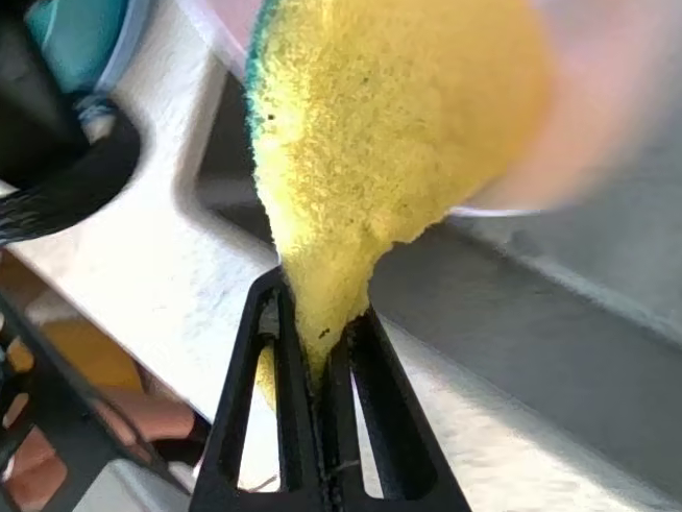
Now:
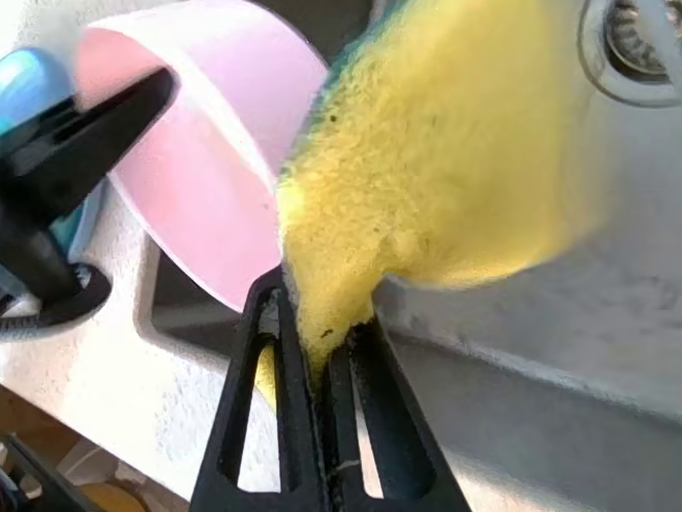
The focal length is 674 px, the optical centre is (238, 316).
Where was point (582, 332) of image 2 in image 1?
out of view
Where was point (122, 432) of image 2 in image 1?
[140, 326]
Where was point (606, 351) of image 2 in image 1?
out of view
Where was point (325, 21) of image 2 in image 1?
out of view
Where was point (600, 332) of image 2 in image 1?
out of view
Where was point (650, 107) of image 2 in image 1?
out of view
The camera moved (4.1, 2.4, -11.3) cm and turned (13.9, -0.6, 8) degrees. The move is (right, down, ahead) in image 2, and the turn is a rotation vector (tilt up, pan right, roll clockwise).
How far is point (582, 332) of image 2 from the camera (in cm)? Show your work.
In image 1: out of view, so can't triangulate
Depth ≈ 48.5 cm
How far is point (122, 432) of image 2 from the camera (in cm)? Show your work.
In image 1: (140, 326)
Lens distortion: small
With the camera's turn undone = (140, 326) rotated by (-13.9, 0.6, -8) degrees = (158, 507)
Disparity in y = 507 − 432 = 75 px
Pixels from centre = 507 − 316 = 191 px
Depth = (focal length × move down − pixels from centre × move ahead) ÷ disparity = (674 × 2.4 − 191 × (-11.3)) ÷ 75 = (1617.6 − (-2158.3)) ÷ 75 = 3775.9 ÷ 75 = 50.3 cm
